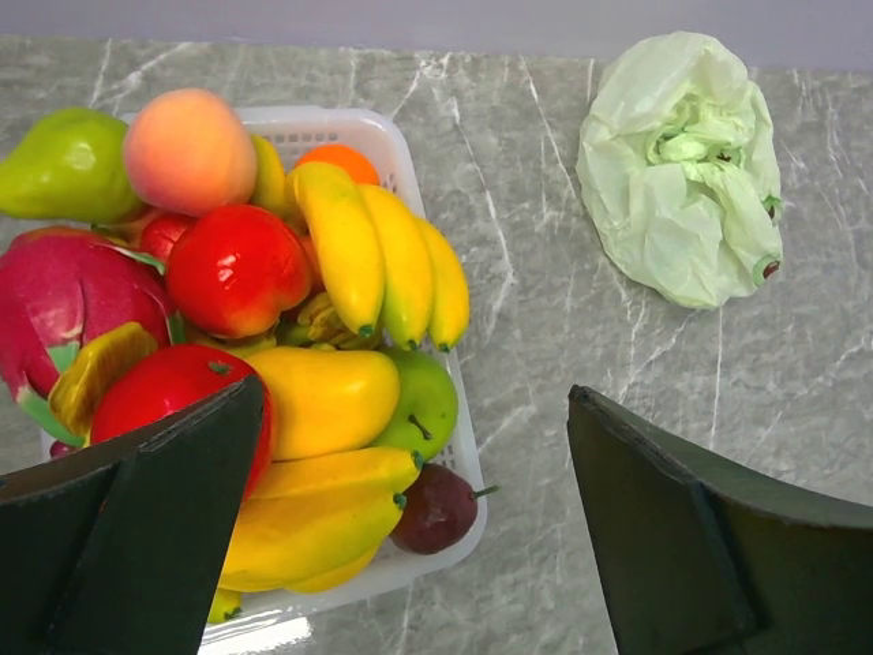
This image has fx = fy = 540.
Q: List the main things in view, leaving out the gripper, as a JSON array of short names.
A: ["white plastic basket", "bananas", "dragon fruit", "peach", "green pear", "shiny red fruits", "orange fruit", "yellow mango-like fruit", "green apple", "dark purple round fruit", "crumpled pale green plastic bag"]
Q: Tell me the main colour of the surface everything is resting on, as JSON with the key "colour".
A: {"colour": "grey"}
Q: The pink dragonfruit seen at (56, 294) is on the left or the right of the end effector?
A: left
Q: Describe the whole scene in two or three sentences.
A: A white plastic basket piled with fruit, including bananas, a dragon fruit and a green apple, sits on the left of a marble-patterned surface. A crumpled pale green plastic bag lies at the upper right with something inside it. Two dark gripper fingers reach in from the lower left and lower right.
